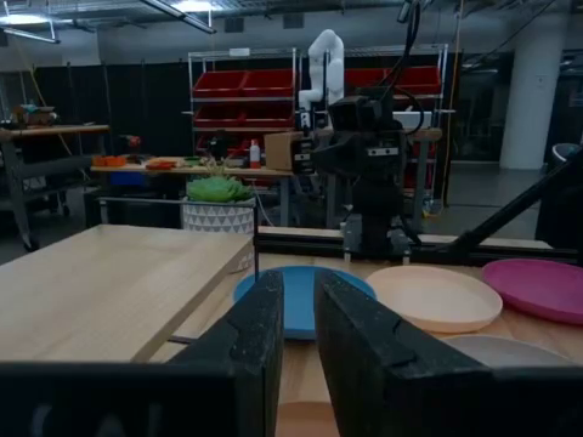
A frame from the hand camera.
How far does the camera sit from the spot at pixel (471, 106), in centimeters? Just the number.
469.2
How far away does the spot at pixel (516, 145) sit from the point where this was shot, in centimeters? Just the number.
472.7
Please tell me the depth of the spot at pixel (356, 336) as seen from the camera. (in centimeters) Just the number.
7.2
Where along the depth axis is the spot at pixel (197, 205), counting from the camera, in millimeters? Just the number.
659
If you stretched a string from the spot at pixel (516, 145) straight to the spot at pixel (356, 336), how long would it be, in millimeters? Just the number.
5408
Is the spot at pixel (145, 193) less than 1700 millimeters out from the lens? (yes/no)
No.
